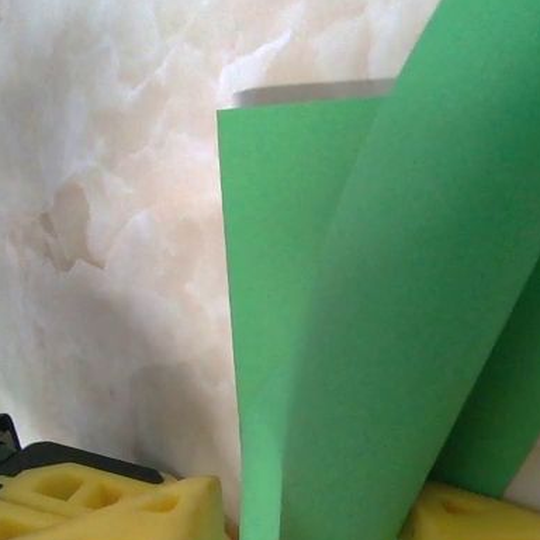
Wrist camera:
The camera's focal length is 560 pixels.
Q1. What would it take, sideways and vertically, for the arm to point at the paper at (453, 232)?
A) right by 1.4 centimeters and up by 5.3 centimeters
B) right by 1.4 centimeters and down by 5.3 centimeters
A1. A) right by 1.4 centimeters and up by 5.3 centimeters

